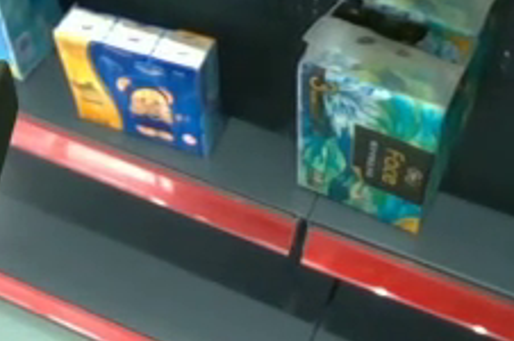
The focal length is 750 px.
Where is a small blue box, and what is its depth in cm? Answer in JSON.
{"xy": [137, 71], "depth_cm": 71.6}
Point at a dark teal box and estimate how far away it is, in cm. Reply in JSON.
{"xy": [399, 94], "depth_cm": 60.0}
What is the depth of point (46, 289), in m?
1.07
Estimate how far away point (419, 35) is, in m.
0.63
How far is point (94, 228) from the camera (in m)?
1.13
